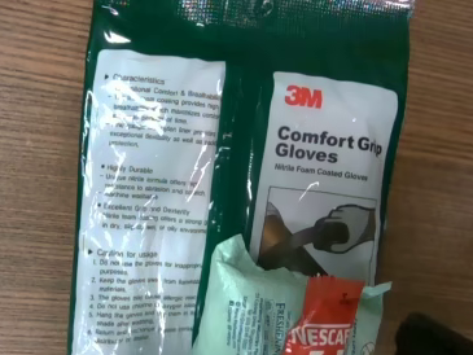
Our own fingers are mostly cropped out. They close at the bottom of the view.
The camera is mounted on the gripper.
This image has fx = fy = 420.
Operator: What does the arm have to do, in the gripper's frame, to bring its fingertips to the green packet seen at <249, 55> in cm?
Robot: 2.8 centimeters right, 4.6 centimeters up and 10.8 centimeters forward, gripper frame.
